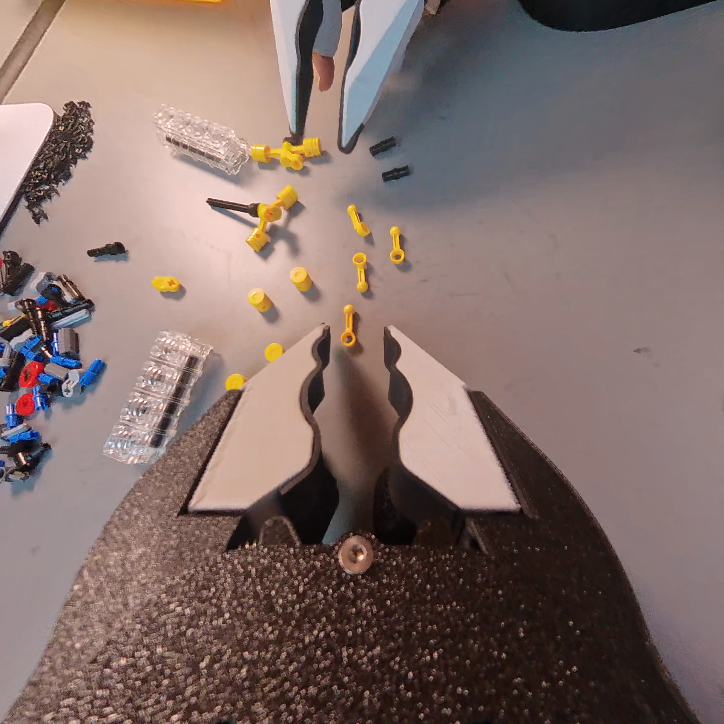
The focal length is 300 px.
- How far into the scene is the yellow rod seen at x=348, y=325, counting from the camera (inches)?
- Approx. 6.1in
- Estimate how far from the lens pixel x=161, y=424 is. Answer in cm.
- Approx. 14.9cm
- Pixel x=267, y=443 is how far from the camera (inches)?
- Approx. 3.1in
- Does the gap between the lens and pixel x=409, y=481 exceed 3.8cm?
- Yes
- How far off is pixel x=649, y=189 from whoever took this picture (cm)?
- Approx. 15.5cm
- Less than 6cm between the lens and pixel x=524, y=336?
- No
